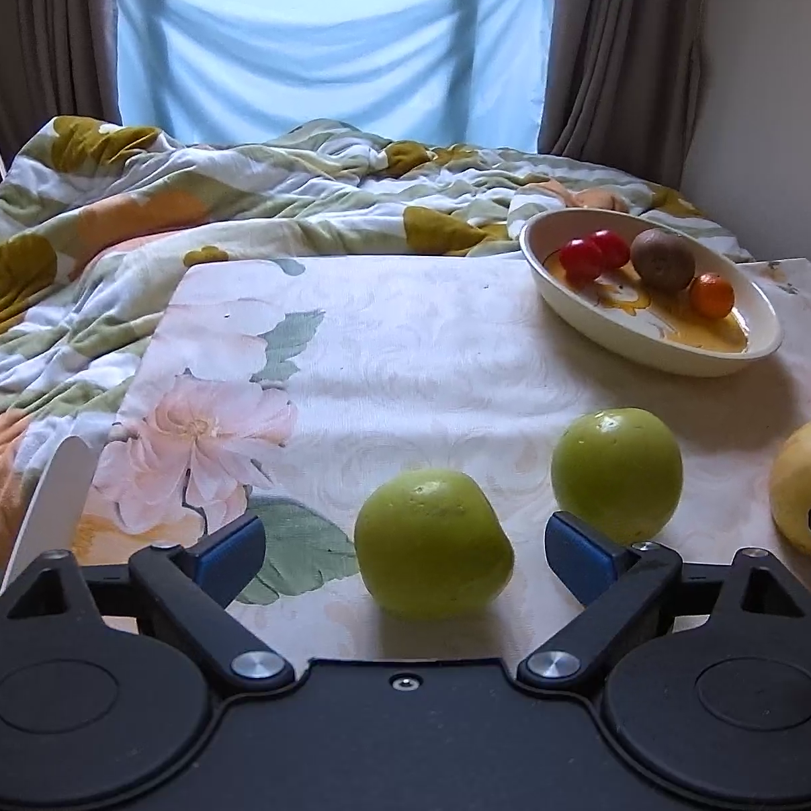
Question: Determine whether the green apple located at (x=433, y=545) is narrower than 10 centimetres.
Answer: yes

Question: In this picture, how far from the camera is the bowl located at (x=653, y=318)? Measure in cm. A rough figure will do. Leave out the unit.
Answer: 30

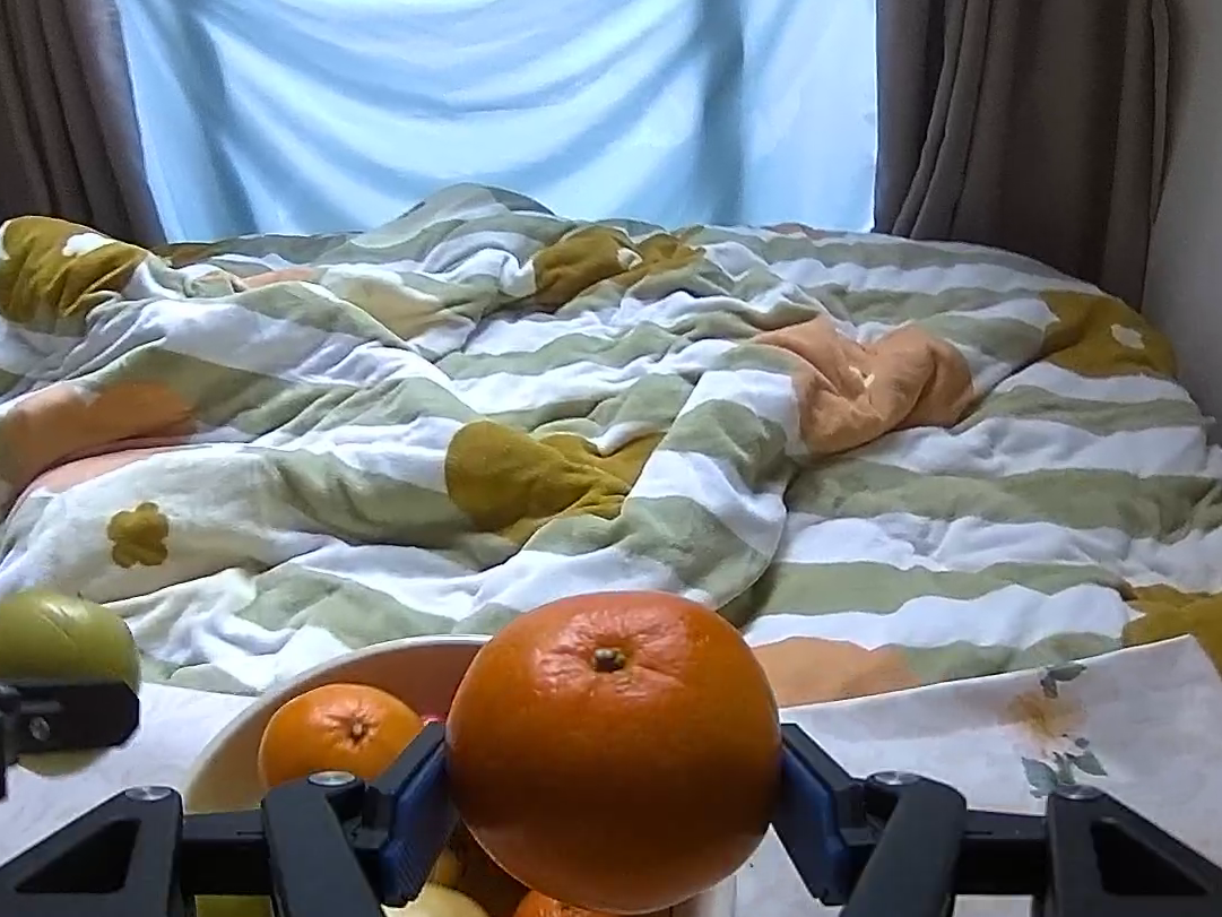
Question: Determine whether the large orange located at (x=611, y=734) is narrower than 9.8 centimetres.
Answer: yes

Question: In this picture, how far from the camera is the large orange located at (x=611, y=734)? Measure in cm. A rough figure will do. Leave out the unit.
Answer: 11

